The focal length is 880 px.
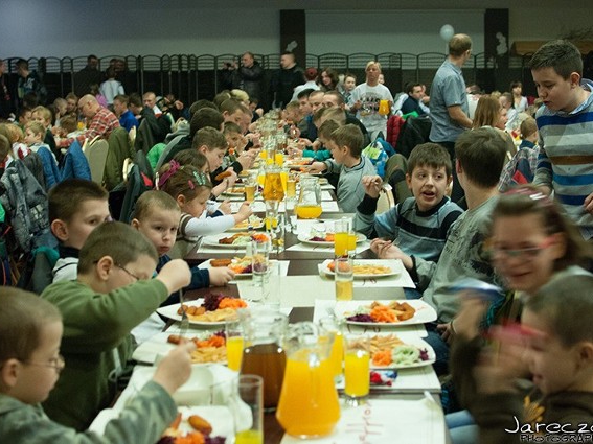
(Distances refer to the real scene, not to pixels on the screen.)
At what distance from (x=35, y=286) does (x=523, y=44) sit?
52.5 ft

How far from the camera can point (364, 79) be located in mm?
16516

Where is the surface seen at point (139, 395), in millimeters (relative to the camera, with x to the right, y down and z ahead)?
(-312, 346, 1739)

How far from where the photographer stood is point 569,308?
5.53 ft

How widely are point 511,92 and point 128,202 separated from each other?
11.0m

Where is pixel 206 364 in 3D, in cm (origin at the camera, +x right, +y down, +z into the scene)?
(-22, 35, 214)

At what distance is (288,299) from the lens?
2836 mm

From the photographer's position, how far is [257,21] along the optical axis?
17.5 metres

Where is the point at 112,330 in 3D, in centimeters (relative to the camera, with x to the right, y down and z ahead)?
(-44, 26, 210)

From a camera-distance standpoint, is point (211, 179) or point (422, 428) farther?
point (211, 179)

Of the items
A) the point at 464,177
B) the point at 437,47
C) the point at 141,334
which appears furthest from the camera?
the point at 437,47

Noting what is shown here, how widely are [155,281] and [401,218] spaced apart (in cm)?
185

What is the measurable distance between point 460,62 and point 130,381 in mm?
5226

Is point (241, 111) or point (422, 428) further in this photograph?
point (241, 111)

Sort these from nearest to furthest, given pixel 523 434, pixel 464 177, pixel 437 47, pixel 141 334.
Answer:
pixel 523 434 → pixel 141 334 → pixel 464 177 → pixel 437 47

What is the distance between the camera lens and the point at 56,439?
1602 millimetres

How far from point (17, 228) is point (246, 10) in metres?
13.0

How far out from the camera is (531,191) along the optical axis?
2.29 meters

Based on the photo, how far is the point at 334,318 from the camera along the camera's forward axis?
204 cm

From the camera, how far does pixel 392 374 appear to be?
2.07 metres

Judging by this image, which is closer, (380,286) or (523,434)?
(523,434)

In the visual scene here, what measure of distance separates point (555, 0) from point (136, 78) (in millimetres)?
8476

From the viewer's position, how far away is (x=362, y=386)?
1960 mm
